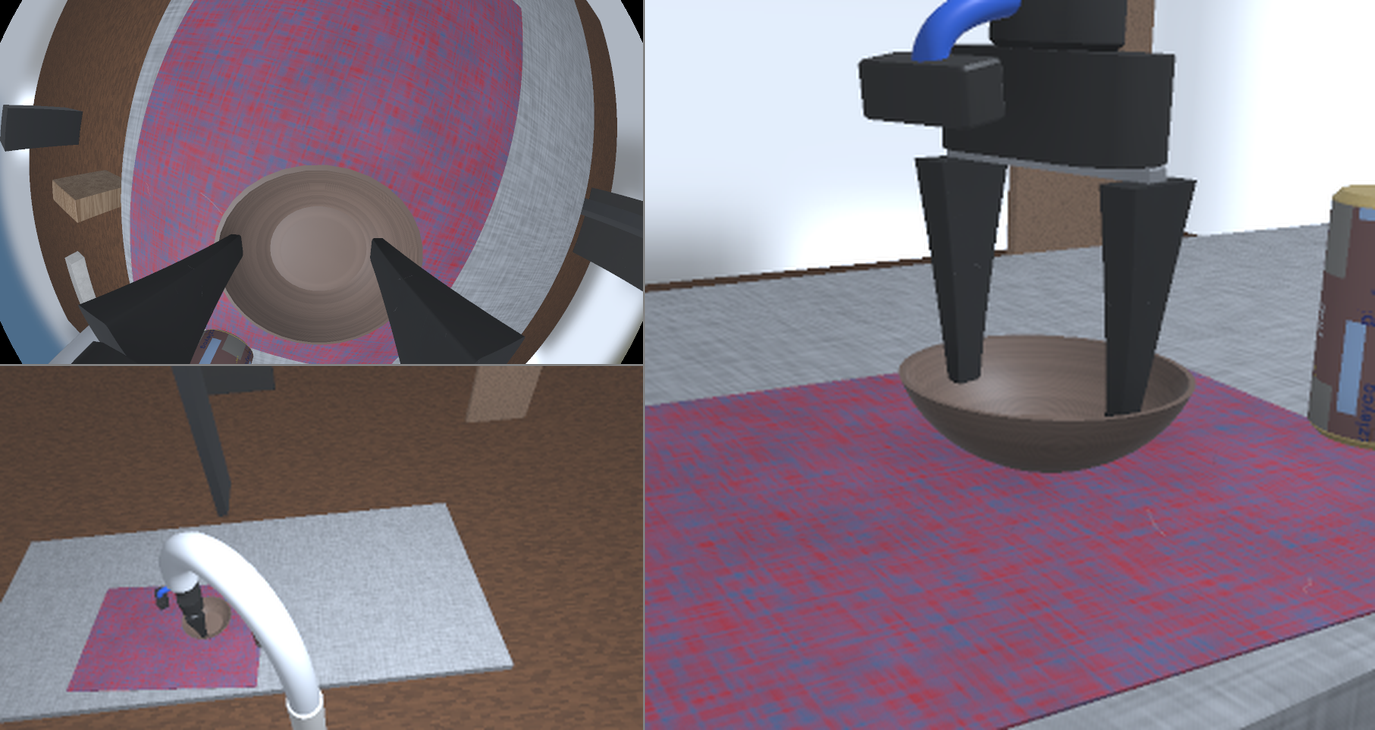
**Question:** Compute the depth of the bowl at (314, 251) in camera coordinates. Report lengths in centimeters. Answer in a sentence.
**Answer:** From the lens, the bowl at (314, 251) is about 16.0 centimeters away.

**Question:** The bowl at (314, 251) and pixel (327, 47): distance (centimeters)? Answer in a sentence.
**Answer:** The segment joining the bowl at (314, 251) and pixel (327, 47) has a length of 15.4 centimeters.

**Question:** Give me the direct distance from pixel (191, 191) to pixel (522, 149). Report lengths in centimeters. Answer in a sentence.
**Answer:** A string stretched from pixel (191, 191) to pixel (522, 149) would measure 31.3 centimeters.

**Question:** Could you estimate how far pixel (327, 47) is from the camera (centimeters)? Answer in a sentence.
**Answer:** Pixel (327, 47) is at a depth of 14.0 centimeters.

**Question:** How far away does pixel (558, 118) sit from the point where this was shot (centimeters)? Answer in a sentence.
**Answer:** Pixel (558, 118) has a depth from the camera of 14.4 centimeters.

